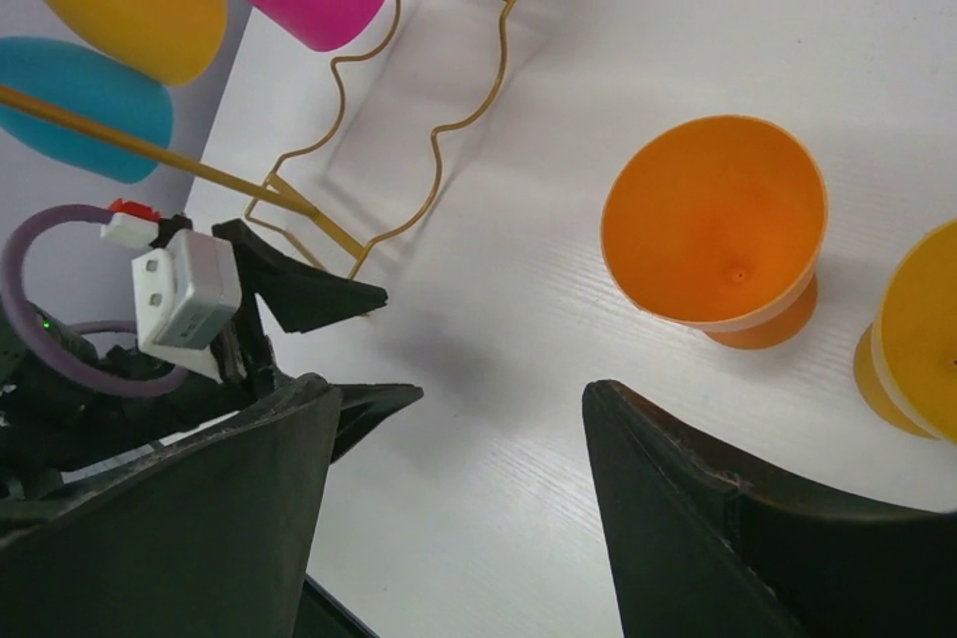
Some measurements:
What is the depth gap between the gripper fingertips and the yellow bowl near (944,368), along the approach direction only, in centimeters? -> 6.6 cm
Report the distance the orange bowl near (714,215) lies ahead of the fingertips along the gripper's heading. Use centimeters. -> 13.5 cm
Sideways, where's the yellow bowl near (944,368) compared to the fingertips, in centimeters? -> 21.9 cm to the right
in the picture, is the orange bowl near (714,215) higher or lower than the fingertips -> higher
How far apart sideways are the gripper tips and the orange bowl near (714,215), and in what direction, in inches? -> 4.8 in to the right
